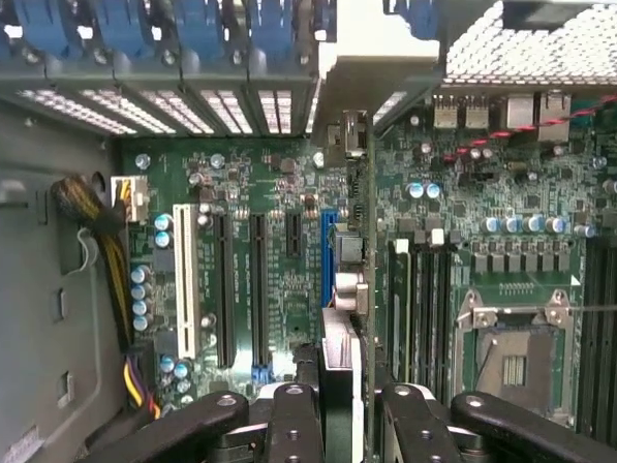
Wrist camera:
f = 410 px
### How far does the motherboard at column 276, row 287 lie from the point of view of this shot? Give it in cm.
Around 24.0 centimetres

### Tell me whether the spot at pixel column 40, row 31 is closer to the camera than the spot at pixel column 544, row 341. Reply YES or NO.
YES

### Let me know the depth of the spot at pixel column 543, row 340. Give it in cm.
Around 24.7 centimetres

### closer to camera: the gpu at column 350, row 298 or the spot at pixel column 249, row 424?
The spot at pixel column 249, row 424

